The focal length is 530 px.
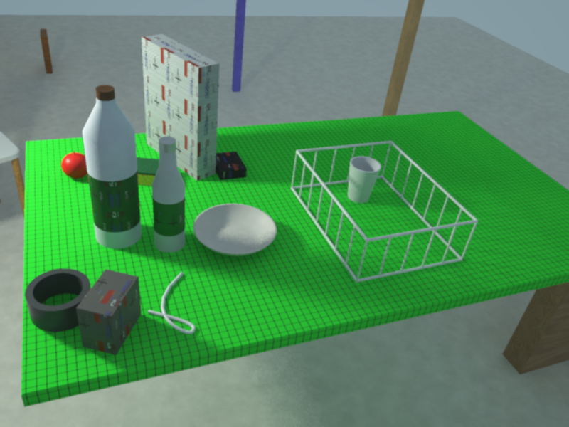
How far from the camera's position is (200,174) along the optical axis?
1.251 meters

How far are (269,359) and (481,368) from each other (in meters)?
0.822

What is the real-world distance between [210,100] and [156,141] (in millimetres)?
242

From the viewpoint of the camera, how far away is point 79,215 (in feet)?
3.597

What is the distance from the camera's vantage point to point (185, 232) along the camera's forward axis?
1.090 metres

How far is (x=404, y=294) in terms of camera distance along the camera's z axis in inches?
39.72

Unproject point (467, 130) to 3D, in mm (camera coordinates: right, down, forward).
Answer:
(574, -260, 1653)

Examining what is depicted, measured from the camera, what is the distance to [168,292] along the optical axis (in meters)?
0.941

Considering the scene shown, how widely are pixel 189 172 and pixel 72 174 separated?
0.260 meters

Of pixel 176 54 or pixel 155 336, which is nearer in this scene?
pixel 155 336

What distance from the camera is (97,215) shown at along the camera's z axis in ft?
3.242

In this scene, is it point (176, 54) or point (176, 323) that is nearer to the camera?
point (176, 323)

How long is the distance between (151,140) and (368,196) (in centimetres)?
56.3

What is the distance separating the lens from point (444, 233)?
1.188m

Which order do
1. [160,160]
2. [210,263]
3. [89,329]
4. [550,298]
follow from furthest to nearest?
[550,298] → [210,263] → [160,160] → [89,329]

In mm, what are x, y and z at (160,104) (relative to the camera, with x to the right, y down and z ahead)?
(-295, -258, 1252)

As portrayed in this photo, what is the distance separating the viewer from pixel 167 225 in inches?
39.21

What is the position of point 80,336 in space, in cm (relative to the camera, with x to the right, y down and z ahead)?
(-32.7, 19.7, 84.6)

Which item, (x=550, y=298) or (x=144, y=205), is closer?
(x=144, y=205)

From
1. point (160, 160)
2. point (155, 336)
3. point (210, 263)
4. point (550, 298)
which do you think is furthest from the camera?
point (550, 298)

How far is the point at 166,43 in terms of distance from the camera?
119.0 cm

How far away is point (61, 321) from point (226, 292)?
0.279 m

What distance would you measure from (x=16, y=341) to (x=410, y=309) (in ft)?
5.049
